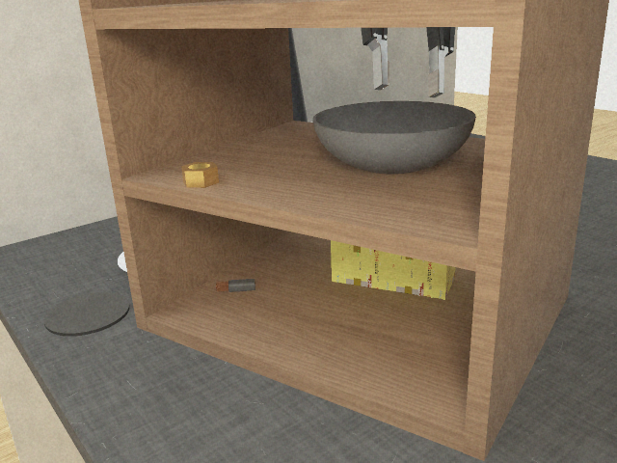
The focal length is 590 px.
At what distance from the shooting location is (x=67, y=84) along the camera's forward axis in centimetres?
92.8

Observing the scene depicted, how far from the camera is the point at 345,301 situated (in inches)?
27.03

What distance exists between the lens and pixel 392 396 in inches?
20.62

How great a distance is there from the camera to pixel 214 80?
2.284 ft

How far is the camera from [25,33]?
0.873 m

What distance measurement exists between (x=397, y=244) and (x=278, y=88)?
0.423m

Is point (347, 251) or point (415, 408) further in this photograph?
point (347, 251)

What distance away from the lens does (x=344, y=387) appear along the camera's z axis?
1.769 feet

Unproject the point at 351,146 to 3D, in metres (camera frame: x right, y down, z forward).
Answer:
(0.040, -0.079, 0.545)

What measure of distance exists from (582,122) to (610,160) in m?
0.733

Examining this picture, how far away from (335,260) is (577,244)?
1.231 ft

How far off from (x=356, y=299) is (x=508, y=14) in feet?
1.326

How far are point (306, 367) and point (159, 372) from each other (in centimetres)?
15.4

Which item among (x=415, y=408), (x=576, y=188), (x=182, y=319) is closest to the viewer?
(x=415, y=408)

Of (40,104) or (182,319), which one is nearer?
(182,319)

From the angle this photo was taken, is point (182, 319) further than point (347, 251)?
No

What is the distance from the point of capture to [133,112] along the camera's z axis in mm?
606

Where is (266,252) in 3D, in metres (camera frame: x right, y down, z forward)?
(-0.059, 0.029, 0.826)

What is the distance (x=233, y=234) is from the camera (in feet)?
2.551

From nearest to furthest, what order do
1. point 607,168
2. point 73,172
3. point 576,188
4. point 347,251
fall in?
point 576,188 → point 347,251 → point 73,172 → point 607,168

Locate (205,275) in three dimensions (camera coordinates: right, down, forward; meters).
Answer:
(-0.130, 0.056, 0.745)

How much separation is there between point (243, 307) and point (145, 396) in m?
0.160

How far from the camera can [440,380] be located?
542 millimetres
